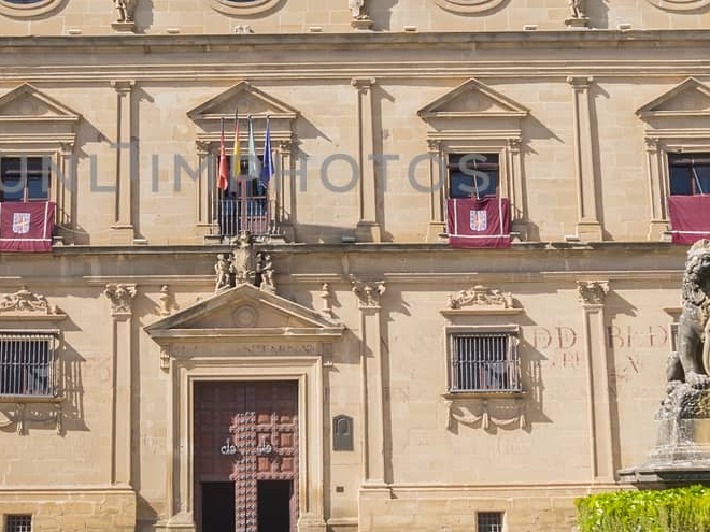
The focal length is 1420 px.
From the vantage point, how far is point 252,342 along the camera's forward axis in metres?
29.0

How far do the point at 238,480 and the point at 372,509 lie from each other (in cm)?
279

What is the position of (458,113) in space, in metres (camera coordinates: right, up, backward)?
(2.19, 3.24, -30.29)

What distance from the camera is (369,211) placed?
2977 centimetres

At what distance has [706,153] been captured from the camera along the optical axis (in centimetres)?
3081

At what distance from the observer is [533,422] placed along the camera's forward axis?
2940cm

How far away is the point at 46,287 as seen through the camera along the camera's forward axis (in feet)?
95.1

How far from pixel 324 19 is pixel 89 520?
38.0 feet

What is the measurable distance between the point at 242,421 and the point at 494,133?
8017 mm

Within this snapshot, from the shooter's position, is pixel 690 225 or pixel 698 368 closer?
pixel 698 368

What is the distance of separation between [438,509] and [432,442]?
52.3 inches

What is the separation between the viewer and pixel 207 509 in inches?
1157

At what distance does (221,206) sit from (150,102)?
2.76 meters

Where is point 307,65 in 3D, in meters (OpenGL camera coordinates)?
(-1.02, 4.29, -30.20)

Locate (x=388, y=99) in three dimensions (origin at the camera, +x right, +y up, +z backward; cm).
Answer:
(72, 355, -3032)

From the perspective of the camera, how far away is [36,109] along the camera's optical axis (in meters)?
29.7

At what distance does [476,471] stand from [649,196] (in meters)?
6.83

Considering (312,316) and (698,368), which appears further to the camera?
(312,316)

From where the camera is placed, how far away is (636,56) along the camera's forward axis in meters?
30.8

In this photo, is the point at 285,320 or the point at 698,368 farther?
the point at 285,320

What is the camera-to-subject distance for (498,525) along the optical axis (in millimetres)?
29144
